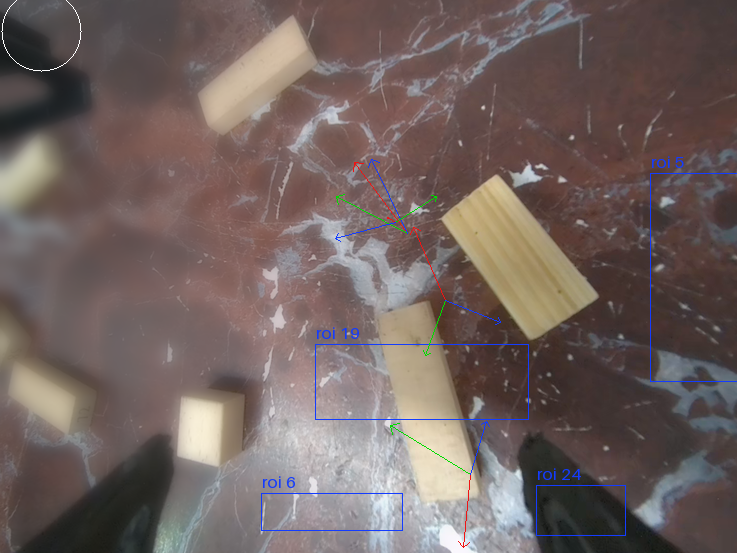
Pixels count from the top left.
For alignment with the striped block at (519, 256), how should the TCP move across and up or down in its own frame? 75 mm to the right and 22 mm up.
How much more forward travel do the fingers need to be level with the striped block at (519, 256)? 65 mm.
